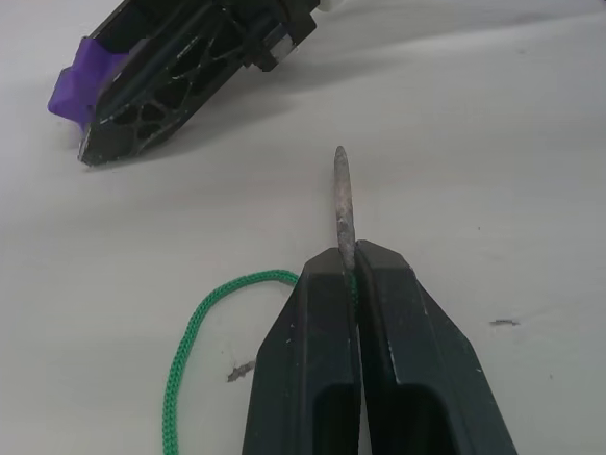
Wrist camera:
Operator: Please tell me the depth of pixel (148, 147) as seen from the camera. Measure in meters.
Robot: Pixel (148, 147) sits about 0.158 meters away.
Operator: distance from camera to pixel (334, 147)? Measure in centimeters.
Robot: Depth: 13.7 centimeters.
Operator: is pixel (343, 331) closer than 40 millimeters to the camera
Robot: No
